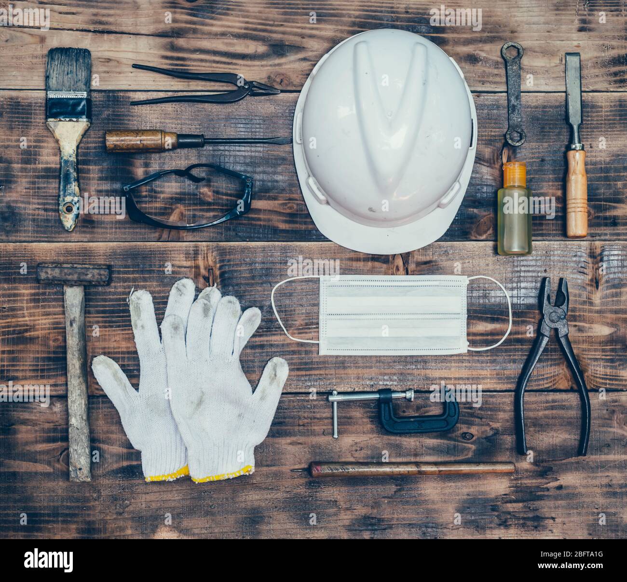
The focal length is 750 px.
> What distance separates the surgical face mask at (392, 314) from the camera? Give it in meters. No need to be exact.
The depth is 0.92 meters.
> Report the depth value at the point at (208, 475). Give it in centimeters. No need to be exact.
The point at (208, 475) sits about 90 centimeters away.
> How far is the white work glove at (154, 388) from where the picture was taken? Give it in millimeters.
I'd estimate 909 millimeters.
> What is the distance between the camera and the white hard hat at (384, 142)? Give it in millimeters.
Maybe 805 millimeters.
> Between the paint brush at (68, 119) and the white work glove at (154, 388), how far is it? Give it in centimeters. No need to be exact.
Close to 34 centimeters.
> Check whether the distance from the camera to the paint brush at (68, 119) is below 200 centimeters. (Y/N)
Y
